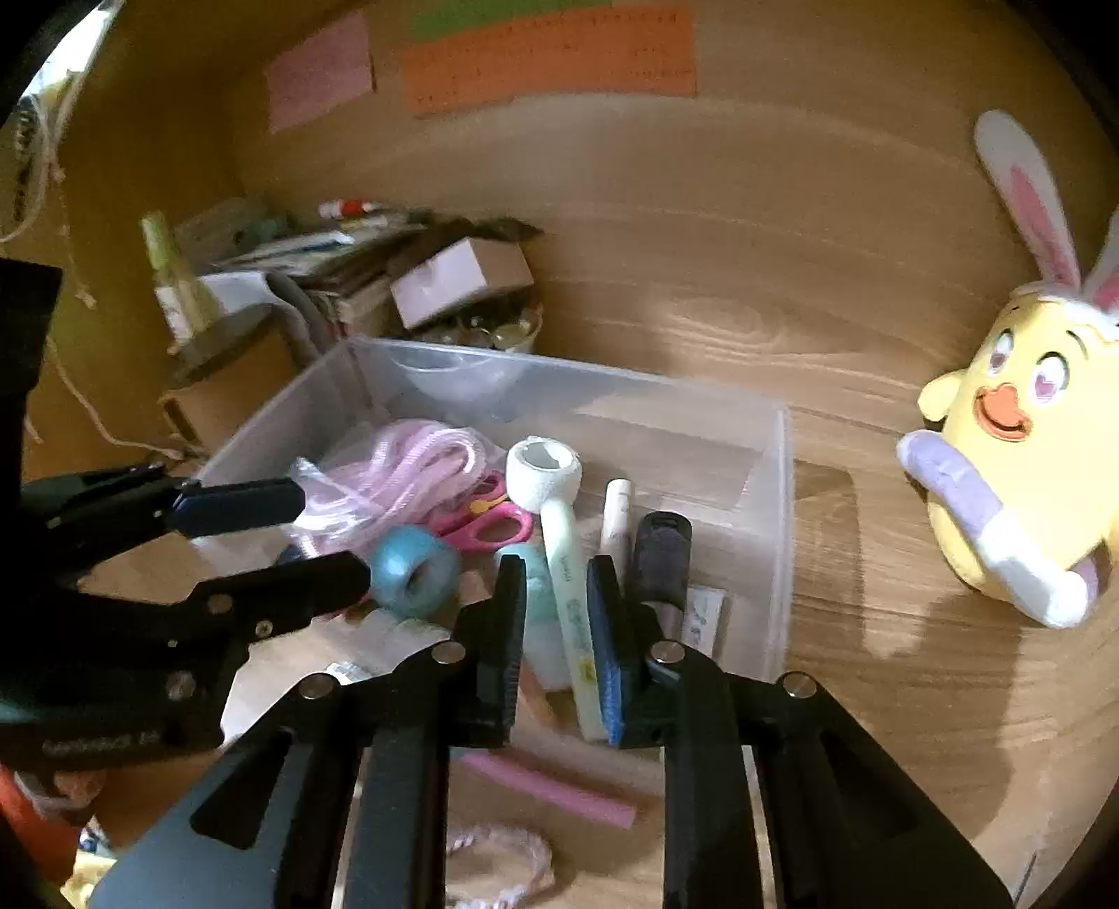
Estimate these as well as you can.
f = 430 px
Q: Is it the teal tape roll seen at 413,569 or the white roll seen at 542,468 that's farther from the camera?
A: the white roll
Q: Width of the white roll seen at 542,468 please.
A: about 1.5 inches
